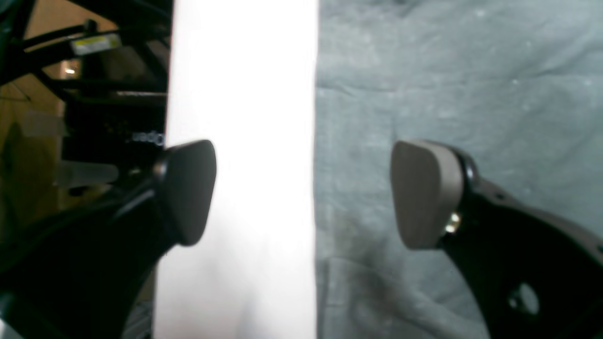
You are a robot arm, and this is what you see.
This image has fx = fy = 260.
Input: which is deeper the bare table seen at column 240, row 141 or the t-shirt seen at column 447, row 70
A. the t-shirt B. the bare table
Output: B
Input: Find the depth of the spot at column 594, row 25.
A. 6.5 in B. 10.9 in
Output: A
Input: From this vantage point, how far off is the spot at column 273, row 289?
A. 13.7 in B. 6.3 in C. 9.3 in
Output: C
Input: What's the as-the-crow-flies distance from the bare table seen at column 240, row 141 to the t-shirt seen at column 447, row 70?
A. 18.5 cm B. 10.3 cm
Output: A
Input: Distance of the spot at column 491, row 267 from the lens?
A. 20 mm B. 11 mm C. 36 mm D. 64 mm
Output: D
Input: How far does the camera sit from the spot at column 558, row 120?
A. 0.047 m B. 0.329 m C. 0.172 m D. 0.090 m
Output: C
